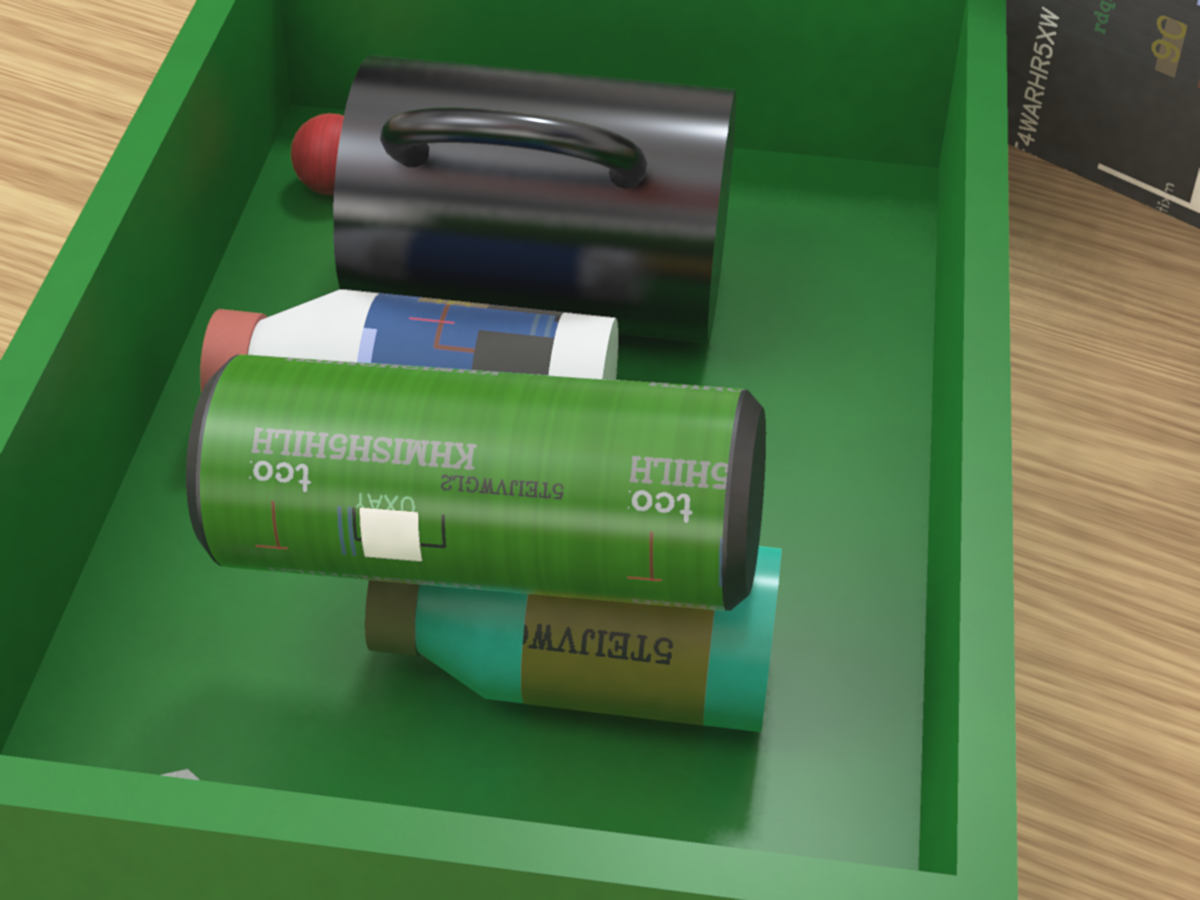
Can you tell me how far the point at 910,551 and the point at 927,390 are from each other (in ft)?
0.234

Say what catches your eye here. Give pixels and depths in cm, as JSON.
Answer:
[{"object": "can", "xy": [480, 480], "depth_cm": 47.0}]

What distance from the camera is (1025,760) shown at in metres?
0.535

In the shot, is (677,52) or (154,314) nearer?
(154,314)

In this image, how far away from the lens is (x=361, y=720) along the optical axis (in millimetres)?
536

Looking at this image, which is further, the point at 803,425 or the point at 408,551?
the point at 803,425

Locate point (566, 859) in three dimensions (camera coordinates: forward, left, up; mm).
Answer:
(418, 7, -84)

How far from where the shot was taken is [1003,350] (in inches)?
21.25

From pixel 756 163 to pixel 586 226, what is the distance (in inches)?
5.59

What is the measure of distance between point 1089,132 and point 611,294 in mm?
207

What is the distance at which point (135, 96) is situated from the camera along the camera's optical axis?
2.466ft

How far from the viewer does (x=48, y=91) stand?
0.753 m

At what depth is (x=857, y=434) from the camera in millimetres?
621

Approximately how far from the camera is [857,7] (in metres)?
0.686

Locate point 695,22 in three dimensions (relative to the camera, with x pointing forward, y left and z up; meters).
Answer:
(0.698, -0.033, 0.146)

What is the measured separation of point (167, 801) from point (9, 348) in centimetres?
15.8

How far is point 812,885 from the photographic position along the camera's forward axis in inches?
16.34

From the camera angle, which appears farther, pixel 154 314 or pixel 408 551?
pixel 154 314
